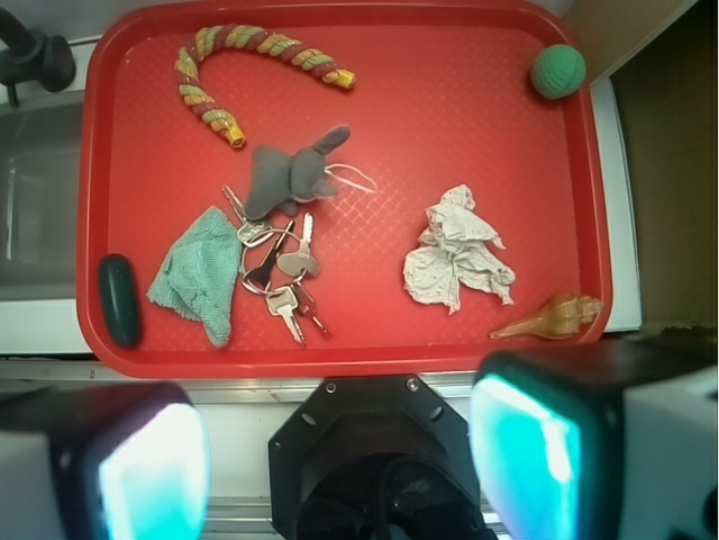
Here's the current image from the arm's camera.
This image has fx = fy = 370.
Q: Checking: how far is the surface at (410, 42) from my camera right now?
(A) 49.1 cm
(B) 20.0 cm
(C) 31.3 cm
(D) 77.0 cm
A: C
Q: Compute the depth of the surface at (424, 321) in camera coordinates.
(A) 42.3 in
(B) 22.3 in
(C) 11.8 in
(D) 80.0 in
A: C
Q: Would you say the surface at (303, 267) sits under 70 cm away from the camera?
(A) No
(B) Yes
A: B
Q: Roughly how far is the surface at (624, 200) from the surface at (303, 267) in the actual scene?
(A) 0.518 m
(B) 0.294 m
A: B
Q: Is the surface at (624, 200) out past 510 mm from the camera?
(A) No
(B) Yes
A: A
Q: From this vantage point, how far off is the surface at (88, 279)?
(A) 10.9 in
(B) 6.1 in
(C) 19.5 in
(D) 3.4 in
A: A
